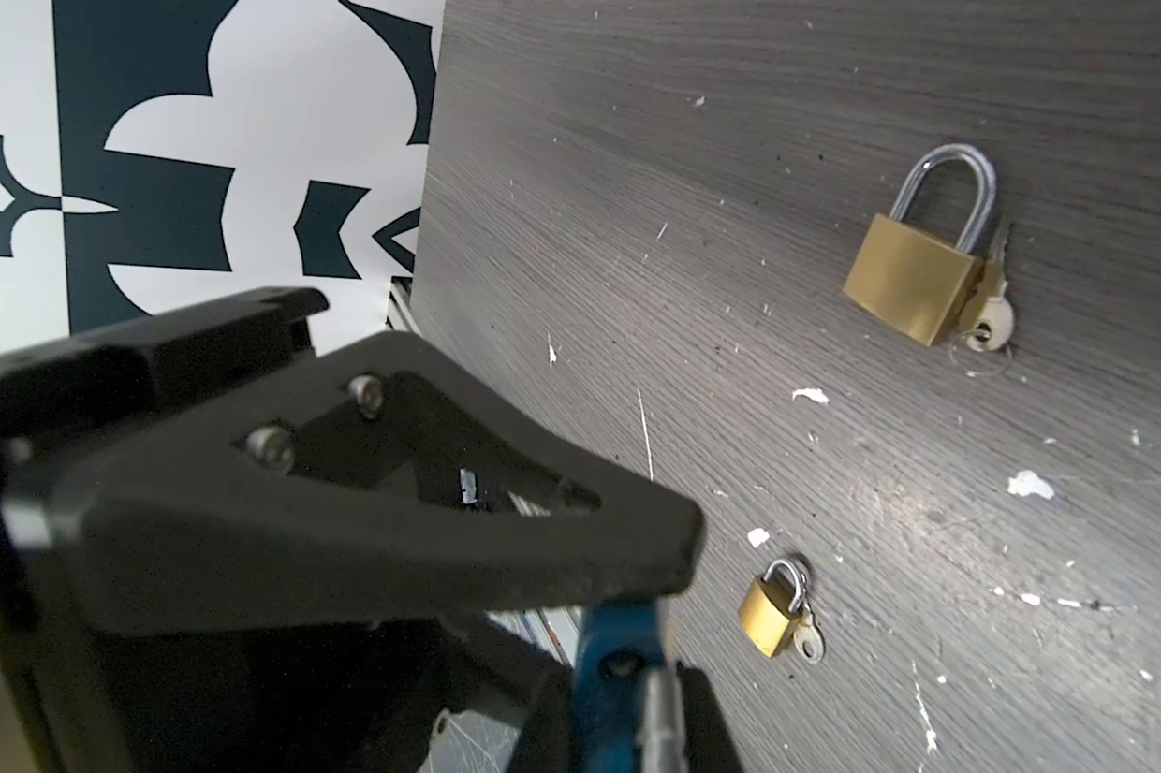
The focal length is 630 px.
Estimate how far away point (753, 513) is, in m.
0.25
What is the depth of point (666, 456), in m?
0.30
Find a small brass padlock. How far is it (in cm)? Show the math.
Position in the image: (771, 619)
Opposite edges: (754, 643), (797, 564)
Size in pixels = sqrt((797 - 754)**2 + (643 - 564)**2) = 90 px
Actual size ~ 3.3 cm
Distance from the camera = focal length * actual size / size in pixels = 630 * 3.3 / 90 = 23.1 cm
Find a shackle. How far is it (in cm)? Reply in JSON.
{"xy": [664, 754], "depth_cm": 7.0}
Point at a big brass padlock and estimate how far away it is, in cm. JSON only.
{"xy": [917, 282], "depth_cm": 18.7}
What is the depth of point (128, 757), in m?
0.09
